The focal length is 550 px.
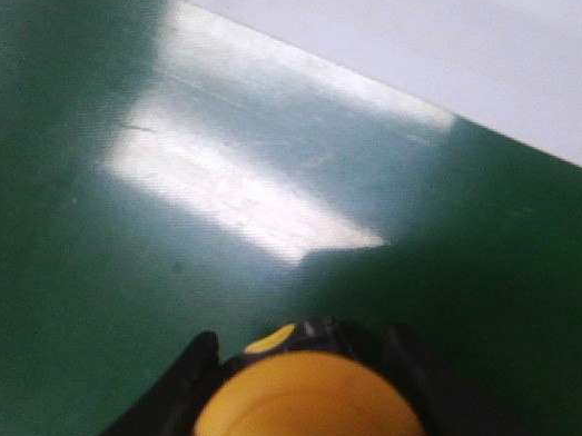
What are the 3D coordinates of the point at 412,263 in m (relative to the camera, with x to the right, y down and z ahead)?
(0.035, 0.013, 0.156)

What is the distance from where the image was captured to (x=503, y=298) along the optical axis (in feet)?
0.496

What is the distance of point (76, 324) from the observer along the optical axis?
0.548 feet

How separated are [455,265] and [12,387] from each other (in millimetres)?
136

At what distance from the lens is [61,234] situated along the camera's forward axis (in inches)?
6.73

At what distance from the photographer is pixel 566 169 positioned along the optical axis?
6.00 inches

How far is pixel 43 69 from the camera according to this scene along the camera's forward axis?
0.583 ft

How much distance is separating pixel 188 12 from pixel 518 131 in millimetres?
139

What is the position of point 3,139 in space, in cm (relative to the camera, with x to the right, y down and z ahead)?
(-9.1, -2.5, 17.7)

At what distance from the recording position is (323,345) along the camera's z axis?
11.0 cm

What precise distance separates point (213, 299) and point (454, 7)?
0.539 ft

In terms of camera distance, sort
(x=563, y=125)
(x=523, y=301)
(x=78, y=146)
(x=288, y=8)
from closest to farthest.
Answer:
(x=523, y=301) < (x=78, y=146) < (x=563, y=125) < (x=288, y=8)

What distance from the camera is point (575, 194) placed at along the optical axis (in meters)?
0.151

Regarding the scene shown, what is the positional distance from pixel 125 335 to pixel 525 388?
0.115 meters

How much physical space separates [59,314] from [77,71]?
0.249 feet

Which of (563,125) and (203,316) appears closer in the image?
(203,316)

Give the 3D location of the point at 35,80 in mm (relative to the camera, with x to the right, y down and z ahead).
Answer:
(-82, -44, 178)

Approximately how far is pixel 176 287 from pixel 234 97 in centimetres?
6.0

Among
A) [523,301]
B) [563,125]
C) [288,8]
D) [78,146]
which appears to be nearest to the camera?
[523,301]

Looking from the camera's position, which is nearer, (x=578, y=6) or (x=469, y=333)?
(x=469, y=333)

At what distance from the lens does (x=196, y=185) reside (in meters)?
0.167

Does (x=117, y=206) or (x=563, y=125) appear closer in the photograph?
(x=117, y=206)

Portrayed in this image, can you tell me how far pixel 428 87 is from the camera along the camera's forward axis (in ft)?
0.763
